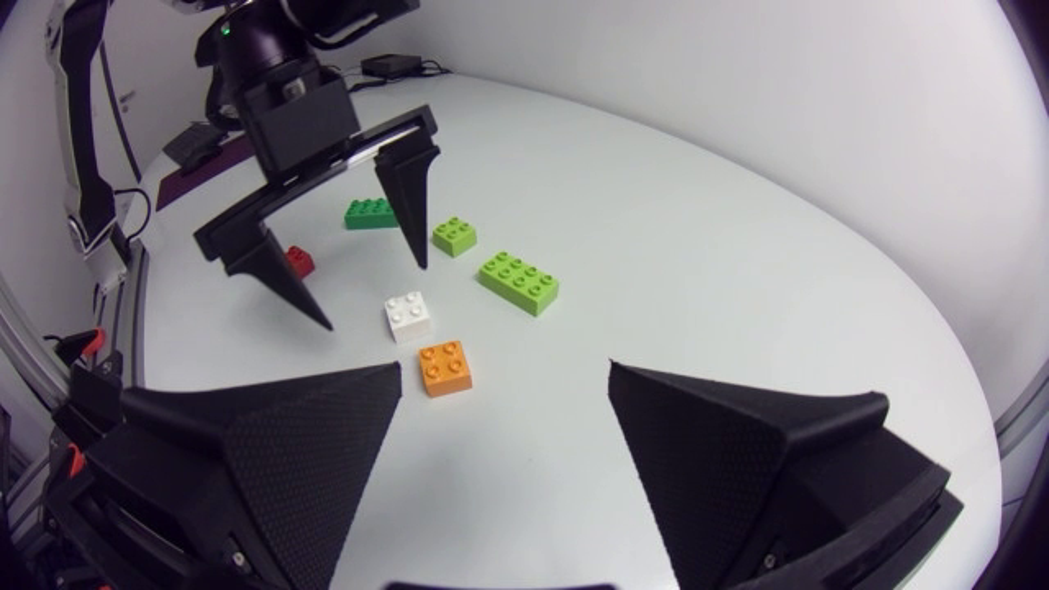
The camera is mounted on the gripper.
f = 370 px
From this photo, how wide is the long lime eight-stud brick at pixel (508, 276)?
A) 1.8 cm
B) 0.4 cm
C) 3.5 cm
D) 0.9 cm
C
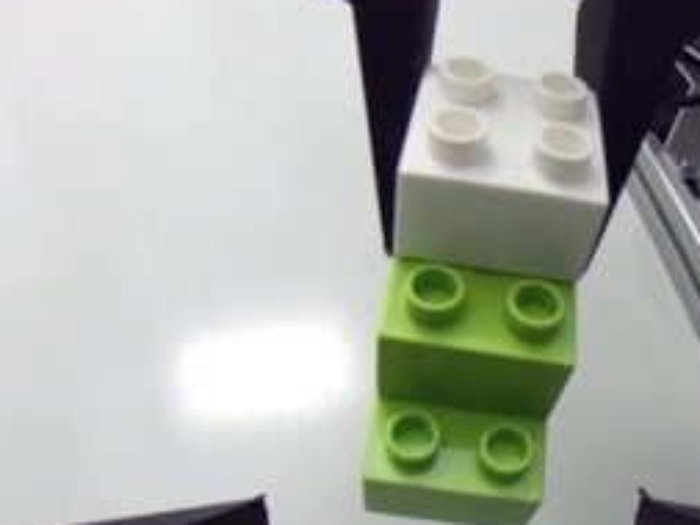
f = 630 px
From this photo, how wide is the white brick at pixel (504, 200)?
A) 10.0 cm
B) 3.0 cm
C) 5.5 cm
B
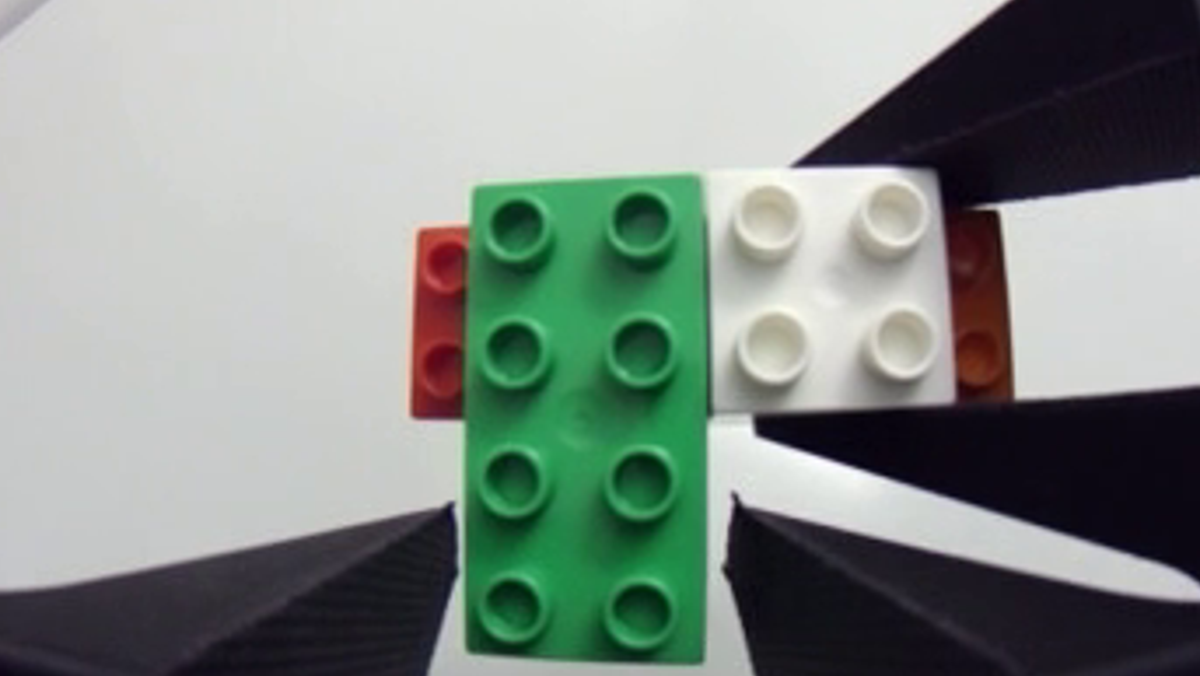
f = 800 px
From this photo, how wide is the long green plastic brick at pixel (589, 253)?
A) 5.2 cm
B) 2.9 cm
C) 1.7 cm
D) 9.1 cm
B
